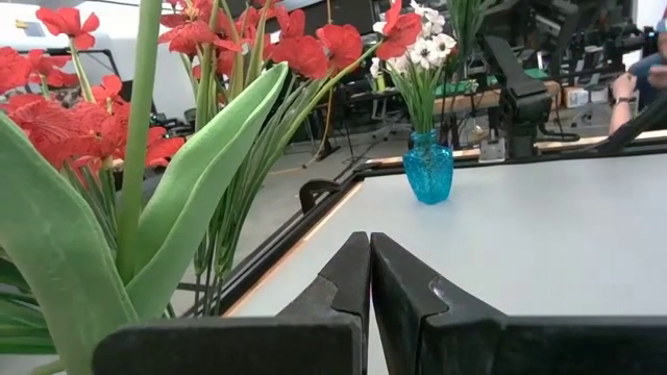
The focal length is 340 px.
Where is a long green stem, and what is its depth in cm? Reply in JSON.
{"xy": [147, 52], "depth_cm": 9.6}
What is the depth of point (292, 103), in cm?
20.8
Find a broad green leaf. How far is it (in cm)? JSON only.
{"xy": [204, 165], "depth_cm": 10.4}
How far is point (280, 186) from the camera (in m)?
4.049
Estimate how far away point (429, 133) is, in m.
0.573
